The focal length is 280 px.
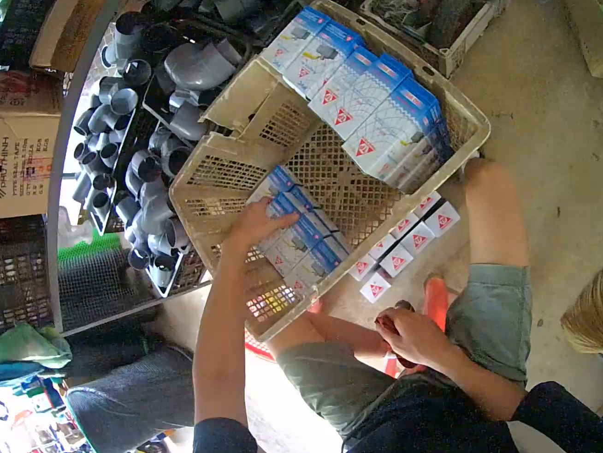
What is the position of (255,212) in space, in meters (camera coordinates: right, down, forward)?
(-0.092, -0.028, 0.559)

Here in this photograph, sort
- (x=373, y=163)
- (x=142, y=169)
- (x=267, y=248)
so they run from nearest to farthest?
(x=373, y=163)
(x=267, y=248)
(x=142, y=169)

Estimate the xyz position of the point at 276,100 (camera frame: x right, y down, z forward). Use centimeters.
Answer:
(-5.3, -25.3, 52.9)

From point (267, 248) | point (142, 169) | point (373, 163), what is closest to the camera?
point (373, 163)

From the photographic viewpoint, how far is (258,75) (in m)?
0.47

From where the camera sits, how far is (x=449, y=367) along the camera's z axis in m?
0.34

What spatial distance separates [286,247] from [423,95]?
0.39 meters

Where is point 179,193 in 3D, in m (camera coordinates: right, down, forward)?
(-0.251, -0.066, 0.542)

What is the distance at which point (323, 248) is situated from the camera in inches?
21.56

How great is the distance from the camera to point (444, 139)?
15.48 inches

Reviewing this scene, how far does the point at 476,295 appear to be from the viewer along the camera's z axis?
13.75 inches

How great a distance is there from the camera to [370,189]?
23.56 inches

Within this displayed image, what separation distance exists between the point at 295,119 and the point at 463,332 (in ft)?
1.80

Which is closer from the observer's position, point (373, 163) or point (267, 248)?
point (373, 163)

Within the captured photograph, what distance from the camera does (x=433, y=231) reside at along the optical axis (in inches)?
27.32

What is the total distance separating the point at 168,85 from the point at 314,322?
88.7 cm

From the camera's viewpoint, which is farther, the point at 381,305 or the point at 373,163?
the point at 381,305

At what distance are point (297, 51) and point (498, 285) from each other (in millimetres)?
452

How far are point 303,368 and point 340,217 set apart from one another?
0.34 m

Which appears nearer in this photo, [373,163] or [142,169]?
[373,163]

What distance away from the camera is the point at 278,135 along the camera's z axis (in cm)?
62.6

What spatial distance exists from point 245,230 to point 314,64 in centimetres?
31.5

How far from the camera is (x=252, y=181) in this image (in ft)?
2.31
